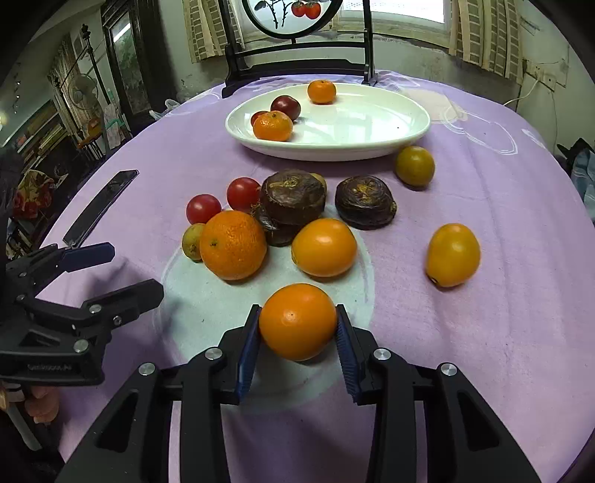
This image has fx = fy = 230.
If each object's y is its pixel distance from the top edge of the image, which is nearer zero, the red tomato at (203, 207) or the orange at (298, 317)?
the red tomato
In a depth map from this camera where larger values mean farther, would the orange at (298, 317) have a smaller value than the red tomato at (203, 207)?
yes
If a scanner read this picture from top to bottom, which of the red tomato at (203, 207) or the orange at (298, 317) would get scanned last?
the orange
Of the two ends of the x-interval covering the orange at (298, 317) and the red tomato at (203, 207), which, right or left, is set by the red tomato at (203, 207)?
left
